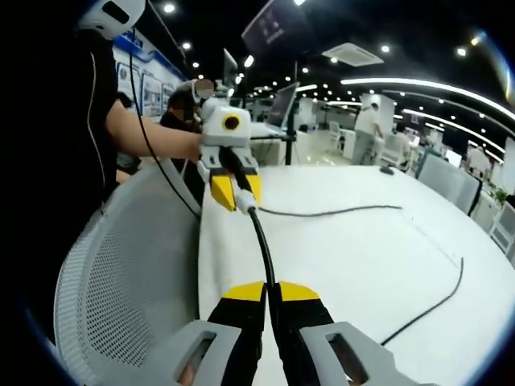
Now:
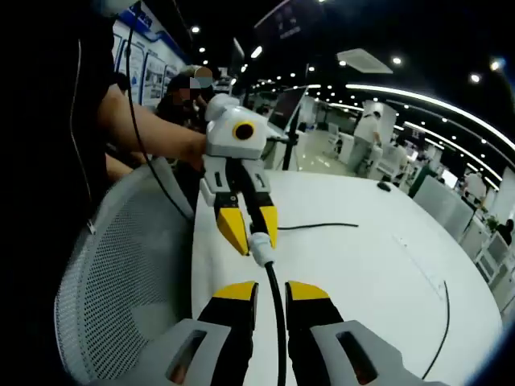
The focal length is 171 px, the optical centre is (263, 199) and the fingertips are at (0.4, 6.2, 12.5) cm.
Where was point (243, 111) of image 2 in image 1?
[231, 108]
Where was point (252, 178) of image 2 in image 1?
[240, 159]
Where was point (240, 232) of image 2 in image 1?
[228, 191]
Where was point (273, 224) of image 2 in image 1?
[257, 186]
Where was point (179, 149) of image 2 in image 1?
[182, 149]
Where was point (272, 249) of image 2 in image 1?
[255, 200]
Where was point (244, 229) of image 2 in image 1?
[231, 189]
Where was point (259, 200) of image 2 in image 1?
[246, 172]
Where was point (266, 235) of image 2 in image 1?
[250, 192]
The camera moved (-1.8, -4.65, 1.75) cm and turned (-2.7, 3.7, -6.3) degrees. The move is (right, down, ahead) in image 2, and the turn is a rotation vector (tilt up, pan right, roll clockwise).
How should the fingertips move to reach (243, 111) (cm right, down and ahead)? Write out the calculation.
Same point in image 1: (231, 108)
Lens distortion: too large to triangulate
Depth by eye ≈ 19.2 cm
Right of the camera ≈ -2.5 cm
Down from the camera ≈ -11.0 cm
From the fingertips = (right, down, depth) - fingertips = (-2.5, -11.0, 19.2) - (0.4, 6.2, 12.5) = (-2.9, -17.2, 6.7) cm
Would the fingertips close on that exact spot? no
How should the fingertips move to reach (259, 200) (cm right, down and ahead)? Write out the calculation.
Same point in image 1: (246, 172)
Lens distortion: small
Without the rotation = (246, 172) rotated by (2.7, -3.7, 6.3) degrees = (238, 161)
Shift in y = 161 - 200 = -39 px
Pixels from centre = 161 - 199 = -38 px
Depth = (focal length · move down - pixels from centre · move ahead) / shift = (171 · (-4.65) - (-38) · 1.75) / (-39) = (-795.15 - (-66.5)) / (-39) = -728.65 / (-39) = 18.7 cm
Right of the camera = (x - centre x) · depth / focal length = (259 - 263) · 18.7 / 171 = -0.4 cm
Down from the camera = (y - centre y) · depth / focal length = (200 - 199) · 18.7 / 171 = 0.1 cm
From the fingertips = (right, down, depth) - fingertips = (-0.4, 0.1, 18.7) - (0.4, 6.2, 12.5) = (-0.8, -6.1, 6.2) cm
Would the fingertips close on that exact spot? no
